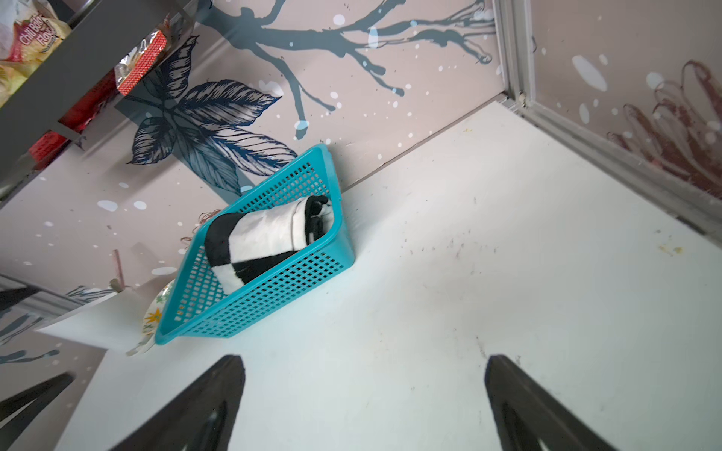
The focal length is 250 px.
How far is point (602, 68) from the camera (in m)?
0.337
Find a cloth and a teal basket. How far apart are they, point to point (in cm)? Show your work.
Cloth: pixel (252, 240), depth ≈ 42.5 cm
Teal basket: pixel (219, 312), depth ≈ 40.1 cm
Offset across the image ≈ 11.3 cm
Depth offset = 42.5 - 40.1 = 2.4 cm
Straight-line distance = √(offset across the image² + depth offset²) = √(11.3² + 2.4²) = 11.6 cm
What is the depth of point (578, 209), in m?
0.303
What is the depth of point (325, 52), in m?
0.461
